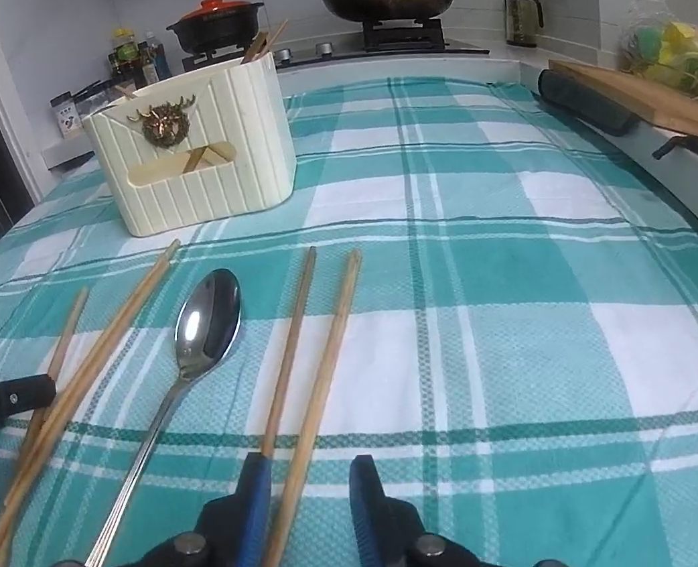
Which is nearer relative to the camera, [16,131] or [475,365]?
[475,365]

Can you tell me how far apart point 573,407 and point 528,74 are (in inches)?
25.52

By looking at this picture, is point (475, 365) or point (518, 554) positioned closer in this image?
point (518, 554)

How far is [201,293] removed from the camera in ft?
0.69

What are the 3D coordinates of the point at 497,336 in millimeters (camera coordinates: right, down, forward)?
(72, 24, 191)

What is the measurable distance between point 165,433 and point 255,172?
8.48 inches

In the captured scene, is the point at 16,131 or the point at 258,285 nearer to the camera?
the point at 258,285

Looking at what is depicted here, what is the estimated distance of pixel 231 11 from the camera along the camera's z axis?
2.581ft

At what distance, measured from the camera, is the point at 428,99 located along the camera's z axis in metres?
0.58

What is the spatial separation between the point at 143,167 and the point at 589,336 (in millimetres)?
331

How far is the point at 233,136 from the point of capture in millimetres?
292

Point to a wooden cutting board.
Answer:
[664, 100]

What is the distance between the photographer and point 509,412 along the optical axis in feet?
0.51

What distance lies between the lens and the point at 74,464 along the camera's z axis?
15.2 cm

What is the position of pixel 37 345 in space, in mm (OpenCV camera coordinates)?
(-225, 36, 235)

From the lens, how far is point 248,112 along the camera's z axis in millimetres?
284

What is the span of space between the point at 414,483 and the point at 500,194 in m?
0.25

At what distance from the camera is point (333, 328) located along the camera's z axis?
0.684 ft
